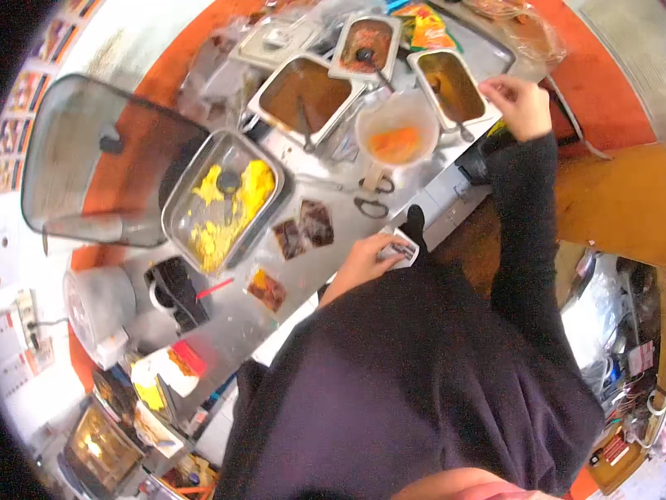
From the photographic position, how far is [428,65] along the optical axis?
415 millimetres

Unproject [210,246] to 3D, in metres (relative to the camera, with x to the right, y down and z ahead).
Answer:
(-0.295, -0.008, 0.560)

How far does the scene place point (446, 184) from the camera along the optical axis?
50.37 inches

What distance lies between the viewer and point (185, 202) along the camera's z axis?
1.774ft

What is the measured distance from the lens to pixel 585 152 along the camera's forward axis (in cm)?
49.2

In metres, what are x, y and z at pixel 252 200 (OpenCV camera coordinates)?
(-0.163, -0.099, 0.489)

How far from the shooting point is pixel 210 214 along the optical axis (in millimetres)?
564

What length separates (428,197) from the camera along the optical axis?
128.9 cm

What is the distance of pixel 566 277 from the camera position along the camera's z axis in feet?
1.60

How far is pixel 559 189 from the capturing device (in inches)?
21.37

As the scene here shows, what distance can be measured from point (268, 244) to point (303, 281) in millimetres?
113

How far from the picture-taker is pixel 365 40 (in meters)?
0.40

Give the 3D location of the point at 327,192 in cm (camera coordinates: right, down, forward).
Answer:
(-1.4, -12.0, 52.8)
